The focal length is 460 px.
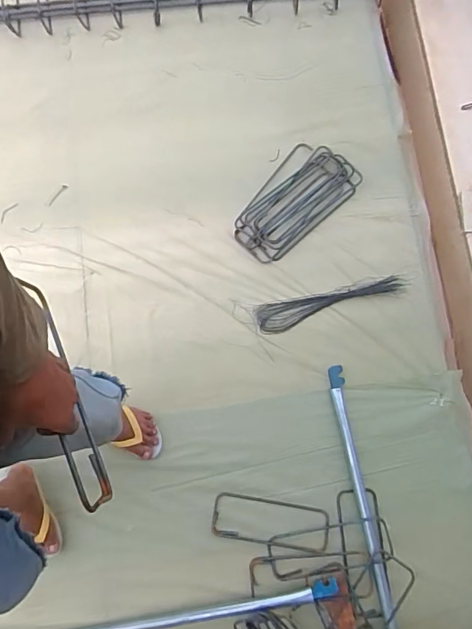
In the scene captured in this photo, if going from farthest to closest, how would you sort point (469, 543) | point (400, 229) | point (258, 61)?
1. point (258, 61)
2. point (400, 229)
3. point (469, 543)

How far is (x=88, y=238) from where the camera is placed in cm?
137.1

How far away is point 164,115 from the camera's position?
1509 mm

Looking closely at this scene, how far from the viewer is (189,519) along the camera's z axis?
1.204 m

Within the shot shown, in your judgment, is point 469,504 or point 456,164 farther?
point 456,164

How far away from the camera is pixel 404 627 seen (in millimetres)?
1142

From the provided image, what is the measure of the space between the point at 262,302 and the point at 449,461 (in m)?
0.676

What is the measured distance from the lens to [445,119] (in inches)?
59.18

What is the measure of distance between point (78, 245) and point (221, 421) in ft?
2.218

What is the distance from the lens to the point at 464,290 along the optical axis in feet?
4.621

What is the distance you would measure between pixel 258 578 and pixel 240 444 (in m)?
0.341

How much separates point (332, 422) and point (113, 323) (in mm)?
701

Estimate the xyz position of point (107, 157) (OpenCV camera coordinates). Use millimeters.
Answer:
(-414, -508, 1475)

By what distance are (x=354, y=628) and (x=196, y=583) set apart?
40.7 cm

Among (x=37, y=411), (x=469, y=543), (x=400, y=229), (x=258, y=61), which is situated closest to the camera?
(x=37, y=411)

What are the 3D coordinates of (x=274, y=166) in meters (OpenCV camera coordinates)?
(0.122, -0.467, 1.440)

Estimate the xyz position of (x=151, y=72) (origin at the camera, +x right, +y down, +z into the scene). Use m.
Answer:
(-0.284, -0.816, 1.540)

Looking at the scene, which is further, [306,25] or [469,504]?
[306,25]

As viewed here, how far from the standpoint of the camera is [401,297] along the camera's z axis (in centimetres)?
134.0

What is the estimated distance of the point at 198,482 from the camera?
3.938 ft

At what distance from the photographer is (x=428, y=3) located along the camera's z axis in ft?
5.315

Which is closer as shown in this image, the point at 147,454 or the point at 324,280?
the point at 147,454

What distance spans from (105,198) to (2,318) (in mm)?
1113
